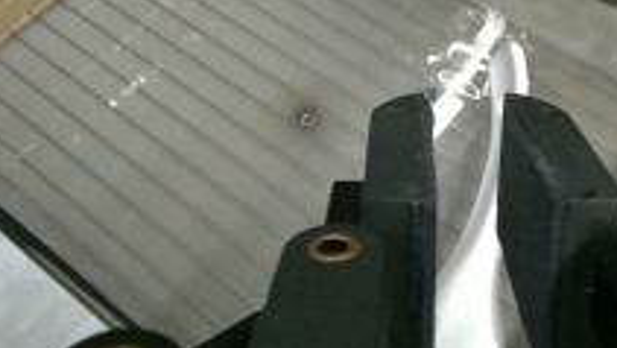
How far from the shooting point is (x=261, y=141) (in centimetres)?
21.5

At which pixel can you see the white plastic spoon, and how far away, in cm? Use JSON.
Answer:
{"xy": [504, 71], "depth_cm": 21.3}

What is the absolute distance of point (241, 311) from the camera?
0.194 m

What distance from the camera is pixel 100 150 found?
222 mm

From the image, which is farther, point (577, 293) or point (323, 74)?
point (323, 74)

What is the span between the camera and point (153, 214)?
210 mm

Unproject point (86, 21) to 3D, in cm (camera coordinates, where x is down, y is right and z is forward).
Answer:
(-5.7, -8.1, 24.6)

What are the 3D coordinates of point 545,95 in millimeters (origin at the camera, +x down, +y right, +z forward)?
(-27, 81, 207)

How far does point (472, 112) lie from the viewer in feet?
0.684

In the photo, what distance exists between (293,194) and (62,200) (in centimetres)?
7.3

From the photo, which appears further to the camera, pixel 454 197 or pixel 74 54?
pixel 74 54

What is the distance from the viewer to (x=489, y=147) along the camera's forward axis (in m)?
0.201

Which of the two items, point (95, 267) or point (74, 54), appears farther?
point (74, 54)

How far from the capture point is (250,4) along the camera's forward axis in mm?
240

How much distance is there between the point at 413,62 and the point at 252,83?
57 mm

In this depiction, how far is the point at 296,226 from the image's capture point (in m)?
0.202

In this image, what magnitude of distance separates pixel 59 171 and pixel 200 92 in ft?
0.166

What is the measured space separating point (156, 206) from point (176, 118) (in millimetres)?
31
